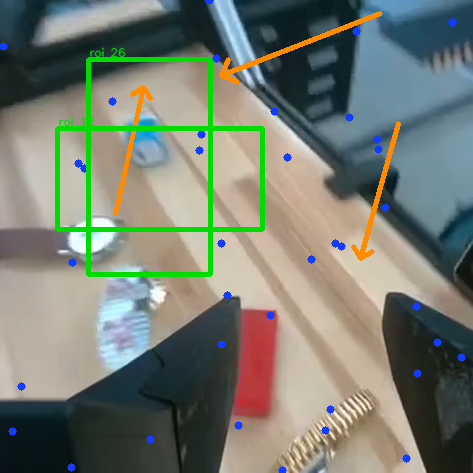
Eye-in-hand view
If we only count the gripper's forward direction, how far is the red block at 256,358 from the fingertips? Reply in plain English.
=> Still 11.3 cm.
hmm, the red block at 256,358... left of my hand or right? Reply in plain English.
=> It's left for the red block at 256,358.
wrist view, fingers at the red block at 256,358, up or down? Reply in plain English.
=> Down in the wrist-cam view.
